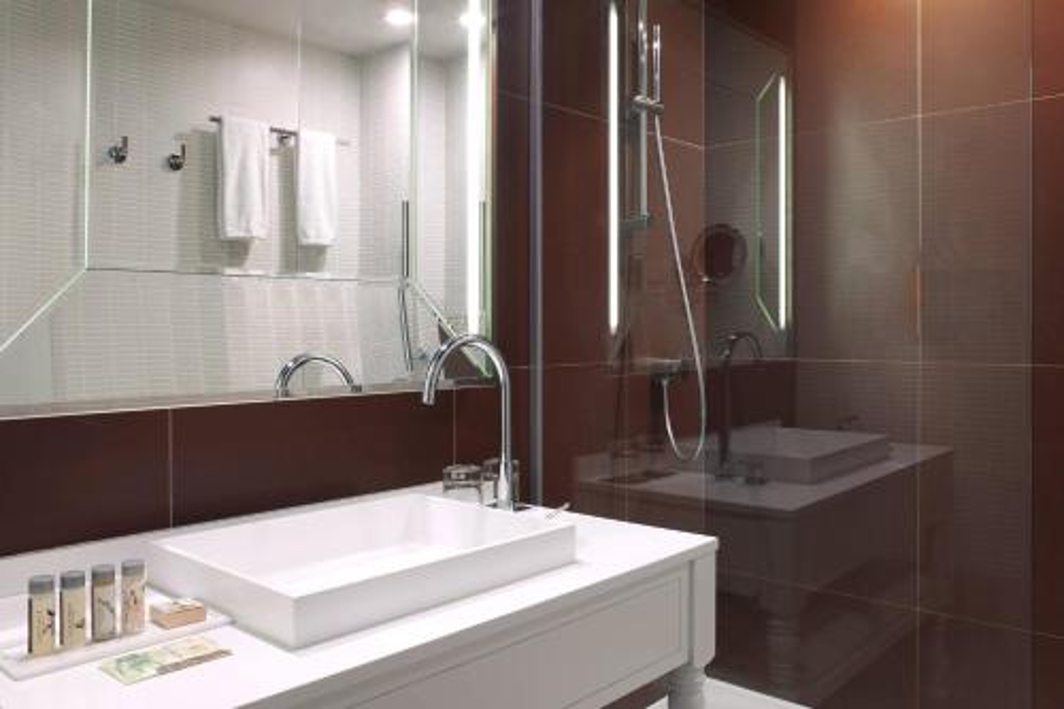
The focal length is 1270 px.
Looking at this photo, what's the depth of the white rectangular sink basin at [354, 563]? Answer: About 1.95 m.
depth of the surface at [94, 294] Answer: About 1.82 m.
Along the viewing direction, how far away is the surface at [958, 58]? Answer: About 2.16 m.
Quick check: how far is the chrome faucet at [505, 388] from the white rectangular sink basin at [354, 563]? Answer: About 0.40 m.
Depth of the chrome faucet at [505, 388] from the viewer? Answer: About 2.15 m.
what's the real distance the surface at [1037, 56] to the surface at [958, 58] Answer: About 0.14 m.
